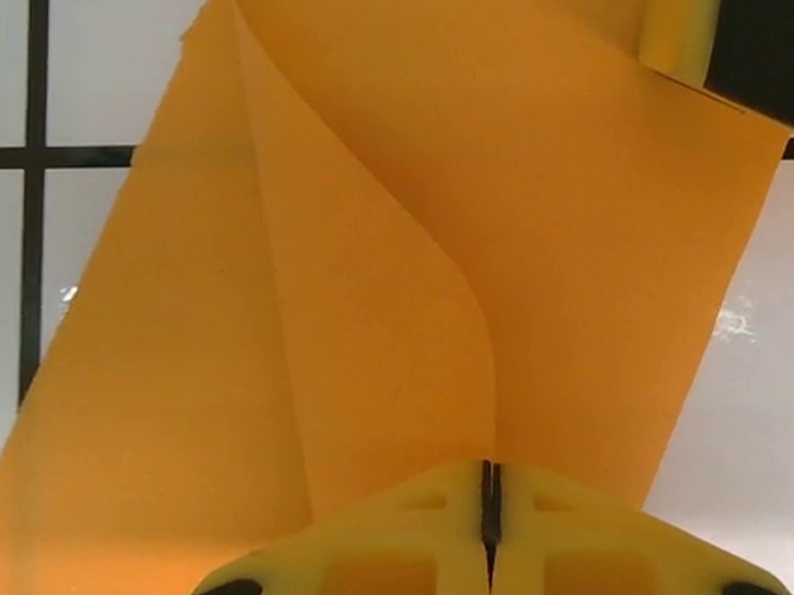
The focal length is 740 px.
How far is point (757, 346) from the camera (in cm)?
12.8
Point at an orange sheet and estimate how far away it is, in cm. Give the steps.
Position in the image: (421, 233)
Endpoints: (134, 168), (677, 411)
Size in the image = √((677 − 134)² + (411 − 168)²) = 595 px
Actual size ≈ 10.4 cm
Depth = focal length × actual size ÷ size in the image = 740 × 10.4 ÷ 595 = 12.9 cm
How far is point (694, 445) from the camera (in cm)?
12.7
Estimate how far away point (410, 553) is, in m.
0.071
